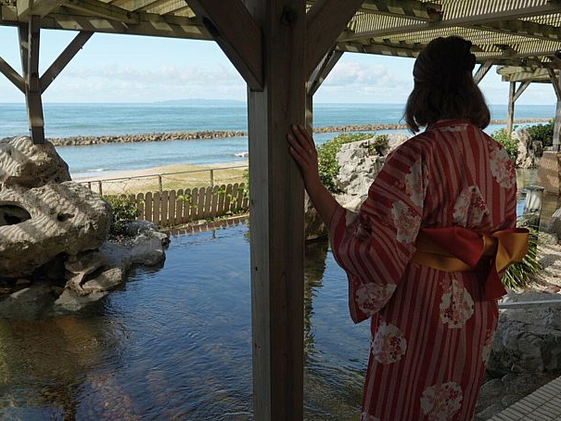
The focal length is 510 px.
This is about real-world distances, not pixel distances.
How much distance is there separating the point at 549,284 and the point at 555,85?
6.48m

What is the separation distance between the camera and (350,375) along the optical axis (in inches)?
167

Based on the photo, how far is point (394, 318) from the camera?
131cm

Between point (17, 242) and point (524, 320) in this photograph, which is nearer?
point (524, 320)

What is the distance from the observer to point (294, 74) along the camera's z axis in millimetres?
1337

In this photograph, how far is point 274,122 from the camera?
4.30ft

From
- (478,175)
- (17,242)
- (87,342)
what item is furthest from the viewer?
(17,242)

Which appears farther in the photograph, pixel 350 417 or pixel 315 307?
pixel 315 307

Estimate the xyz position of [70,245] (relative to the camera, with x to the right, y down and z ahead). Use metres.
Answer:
(-2.49, 0.41, 6.26)

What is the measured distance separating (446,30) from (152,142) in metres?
37.2

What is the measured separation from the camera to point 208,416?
372cm

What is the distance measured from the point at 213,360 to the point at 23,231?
9.96 feet

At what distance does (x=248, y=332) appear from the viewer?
4.99 meters

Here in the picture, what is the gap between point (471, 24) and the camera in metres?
4.95

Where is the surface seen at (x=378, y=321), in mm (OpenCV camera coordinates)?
(264, 297, 1356)

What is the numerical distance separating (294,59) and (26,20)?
16.7 ft

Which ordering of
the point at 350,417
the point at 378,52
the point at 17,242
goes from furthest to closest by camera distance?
1. the point at 378,52
2. the point at 17,242
3. the point at 350,417

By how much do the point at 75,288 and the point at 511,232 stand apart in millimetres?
5817

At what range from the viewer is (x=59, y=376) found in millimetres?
4310

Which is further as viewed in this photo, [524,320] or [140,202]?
[140,202]

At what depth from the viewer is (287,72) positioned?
1324 mm

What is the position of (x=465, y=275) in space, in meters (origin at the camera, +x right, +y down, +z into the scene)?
(0.48, 0.17, 1.29)

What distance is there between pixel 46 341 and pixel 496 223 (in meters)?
4.72
